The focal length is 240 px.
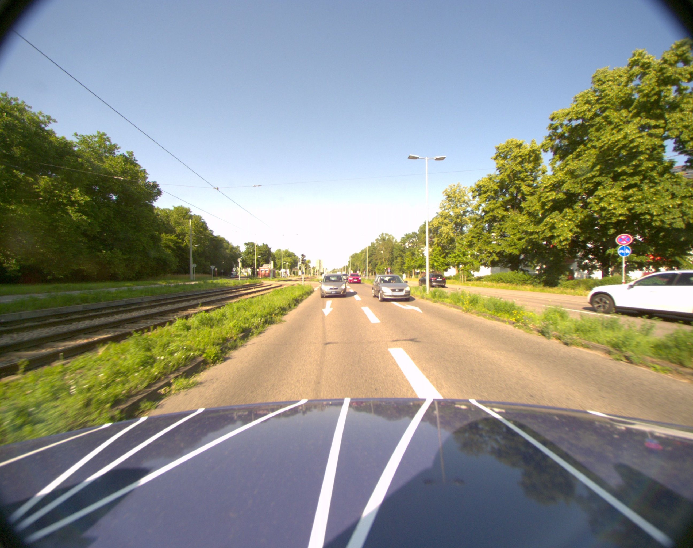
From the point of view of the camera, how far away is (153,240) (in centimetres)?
4751

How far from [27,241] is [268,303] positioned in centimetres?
2850

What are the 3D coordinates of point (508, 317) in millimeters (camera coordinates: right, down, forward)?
(4766, 1196, 7206)

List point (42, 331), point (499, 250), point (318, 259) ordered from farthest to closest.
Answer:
point (318, 259)
point (499, 250)
point (42, 331)

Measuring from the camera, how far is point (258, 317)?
7606 millimetres

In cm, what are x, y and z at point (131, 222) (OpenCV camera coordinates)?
(-3289, -818, 3698)

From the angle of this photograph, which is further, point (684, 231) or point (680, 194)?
point (684, 231)

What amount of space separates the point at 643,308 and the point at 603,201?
12.0 metres

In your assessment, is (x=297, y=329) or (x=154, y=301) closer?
(x=297, y=329)

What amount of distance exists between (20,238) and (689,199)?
53563 millimetres

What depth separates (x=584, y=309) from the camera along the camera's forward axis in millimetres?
10933

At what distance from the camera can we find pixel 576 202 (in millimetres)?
20685

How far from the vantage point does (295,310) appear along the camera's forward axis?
456 inches

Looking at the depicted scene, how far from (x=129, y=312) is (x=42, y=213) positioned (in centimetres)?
2714

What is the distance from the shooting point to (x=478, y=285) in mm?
26954

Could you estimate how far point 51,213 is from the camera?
26960mm

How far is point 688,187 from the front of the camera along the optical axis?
51.1 ft

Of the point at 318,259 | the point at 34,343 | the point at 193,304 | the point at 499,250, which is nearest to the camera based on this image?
the point at 34,343

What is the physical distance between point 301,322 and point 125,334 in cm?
493

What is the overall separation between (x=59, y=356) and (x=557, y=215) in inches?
1099

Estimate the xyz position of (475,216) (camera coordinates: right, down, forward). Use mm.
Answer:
(18064, -8569, 34473)

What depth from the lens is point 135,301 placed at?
40.9 feet

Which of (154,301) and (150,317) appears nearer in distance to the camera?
(150,317)
